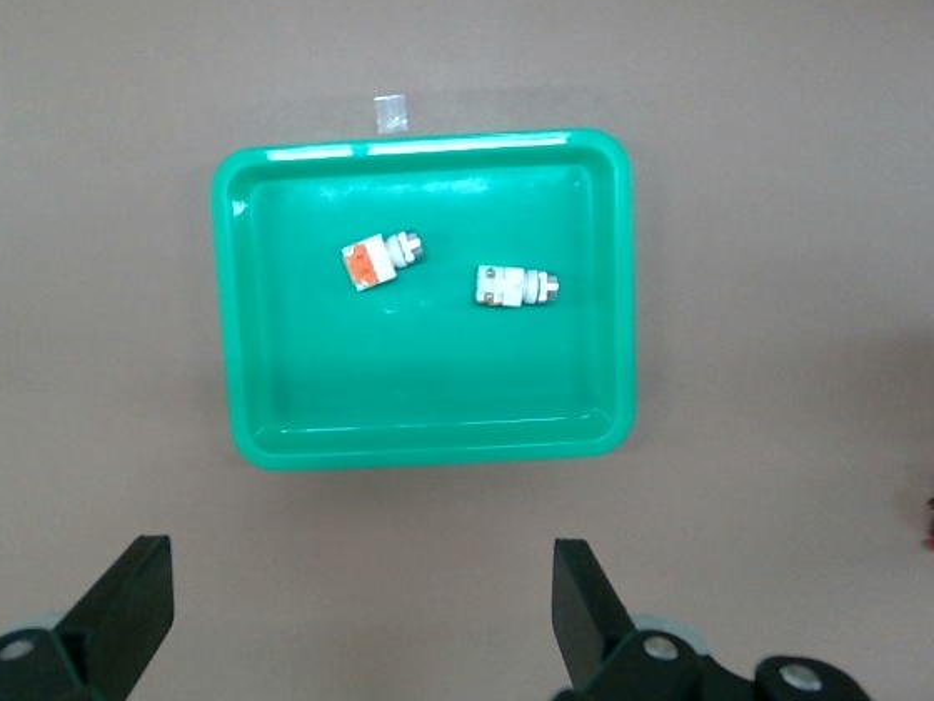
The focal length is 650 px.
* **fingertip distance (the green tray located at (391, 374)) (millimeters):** 387
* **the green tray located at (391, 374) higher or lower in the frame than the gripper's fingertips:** higher
